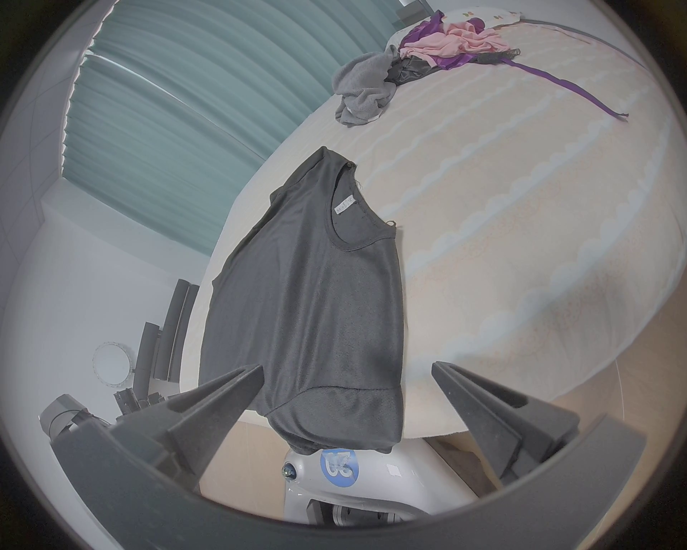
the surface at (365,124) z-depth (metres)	0.331
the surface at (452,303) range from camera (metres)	0.122
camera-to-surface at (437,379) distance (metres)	0.084
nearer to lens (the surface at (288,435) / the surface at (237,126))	surface at (288,435)
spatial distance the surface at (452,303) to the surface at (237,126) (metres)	1.883
